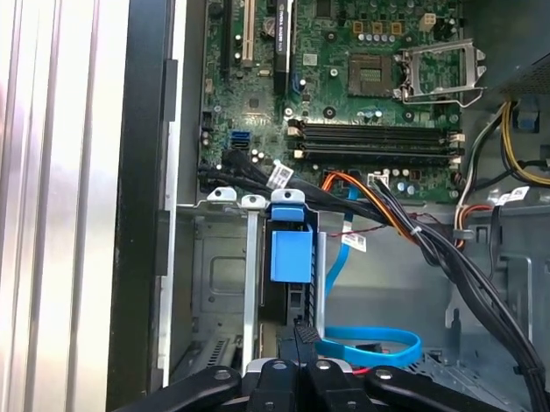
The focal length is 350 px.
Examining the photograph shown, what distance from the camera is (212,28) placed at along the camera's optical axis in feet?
1.102

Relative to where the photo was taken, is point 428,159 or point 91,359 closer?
point 428,159

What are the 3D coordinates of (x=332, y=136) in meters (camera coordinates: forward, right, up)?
(0.320, 0.053, 0.064)

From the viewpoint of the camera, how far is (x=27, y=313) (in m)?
0.333

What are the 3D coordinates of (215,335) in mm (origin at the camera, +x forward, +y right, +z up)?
(325, -56, -122)

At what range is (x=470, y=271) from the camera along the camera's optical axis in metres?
0.241

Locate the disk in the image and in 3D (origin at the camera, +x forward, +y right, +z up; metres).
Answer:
[287,253], at (0.181, 0.007, -0.025)

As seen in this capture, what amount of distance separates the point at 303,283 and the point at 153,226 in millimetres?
81

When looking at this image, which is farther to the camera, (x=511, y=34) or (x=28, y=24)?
(x=28, y=24)

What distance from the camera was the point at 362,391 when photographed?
3.84 inches

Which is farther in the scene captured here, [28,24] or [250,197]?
[28,24]

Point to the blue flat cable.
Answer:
(380,357)

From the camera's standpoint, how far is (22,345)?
33.0 centimetres

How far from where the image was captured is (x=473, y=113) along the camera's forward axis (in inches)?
13.38

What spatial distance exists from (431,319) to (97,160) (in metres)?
0.365

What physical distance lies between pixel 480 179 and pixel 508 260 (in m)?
0.079

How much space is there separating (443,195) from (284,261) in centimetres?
21.6

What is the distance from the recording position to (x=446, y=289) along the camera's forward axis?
0.337 metres

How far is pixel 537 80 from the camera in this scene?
10.82 inches

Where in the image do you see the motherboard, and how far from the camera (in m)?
[345, 81], 0.333 m
